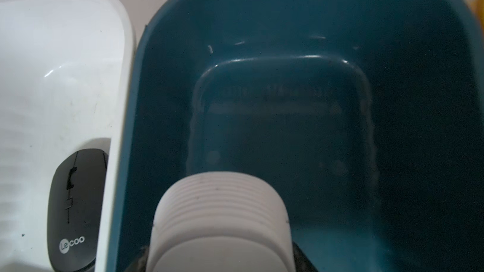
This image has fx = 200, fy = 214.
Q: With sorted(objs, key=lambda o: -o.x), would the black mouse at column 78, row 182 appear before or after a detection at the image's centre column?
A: after
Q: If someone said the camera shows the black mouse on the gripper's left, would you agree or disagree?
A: agree
